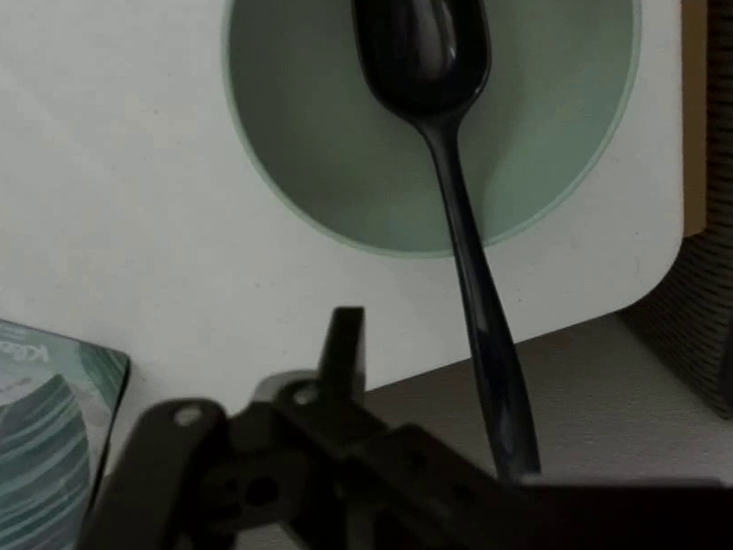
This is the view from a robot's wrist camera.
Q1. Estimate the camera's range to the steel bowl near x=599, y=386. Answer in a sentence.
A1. I can't see the steel bowl here.

Q2. Please report the distance between the lens and point x=411, y=291. Answer in a sentence.
A2. Along the camera's viewing axis, point x=411, y=291 is 36.2 centimeters out.

Q3. Find the distance between point x=192, y=278 and the bowl near x=553, y=112. Answer in a sentence.
A3. Measured point to point, point x=192, y=278 and the bowl near x=553, y=112 are 19.2 centimeters apart.

